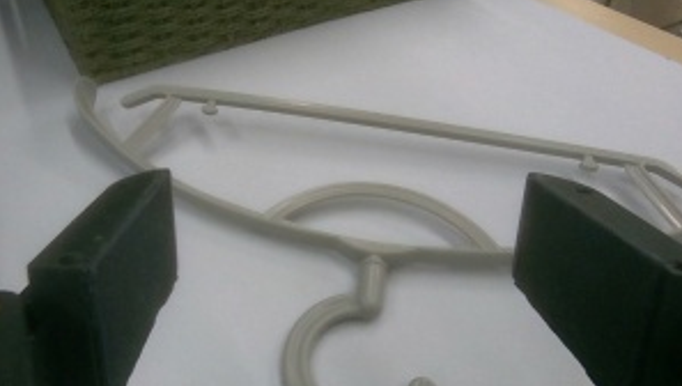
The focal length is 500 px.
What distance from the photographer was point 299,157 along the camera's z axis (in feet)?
1.008

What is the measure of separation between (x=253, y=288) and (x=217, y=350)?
0.113ft

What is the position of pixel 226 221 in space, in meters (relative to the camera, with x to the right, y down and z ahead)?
(-0.062, 0.015, 0.266)

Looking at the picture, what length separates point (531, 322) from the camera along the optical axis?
23.6 centimetres

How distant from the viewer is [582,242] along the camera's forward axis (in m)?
0.087

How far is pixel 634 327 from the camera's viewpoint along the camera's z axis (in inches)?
3.01

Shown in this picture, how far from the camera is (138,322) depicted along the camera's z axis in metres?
0.079

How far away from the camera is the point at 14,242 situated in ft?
0.808

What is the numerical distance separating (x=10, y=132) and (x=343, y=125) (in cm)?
21.8

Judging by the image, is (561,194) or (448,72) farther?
(448,72)

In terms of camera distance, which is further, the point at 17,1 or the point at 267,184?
the point at 17,1

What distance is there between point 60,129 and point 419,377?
0.264 m

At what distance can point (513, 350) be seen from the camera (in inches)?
8.89

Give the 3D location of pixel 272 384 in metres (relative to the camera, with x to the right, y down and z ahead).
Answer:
(-0.029, 0.078, 0.207)

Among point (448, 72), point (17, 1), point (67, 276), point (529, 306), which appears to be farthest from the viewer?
point (17, 1)

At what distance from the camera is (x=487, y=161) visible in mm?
315

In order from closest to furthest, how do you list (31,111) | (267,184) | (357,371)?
(357,371)
(267,184)
(31,111)

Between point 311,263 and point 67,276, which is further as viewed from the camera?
point 311,263

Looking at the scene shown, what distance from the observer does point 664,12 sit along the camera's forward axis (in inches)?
67.08

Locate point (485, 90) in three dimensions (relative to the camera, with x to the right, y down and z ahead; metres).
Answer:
(0.105, -0.076, 0.373)

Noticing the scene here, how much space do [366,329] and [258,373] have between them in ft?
0.166

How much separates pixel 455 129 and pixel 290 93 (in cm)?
11.9

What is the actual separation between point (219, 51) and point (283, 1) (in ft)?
0.219
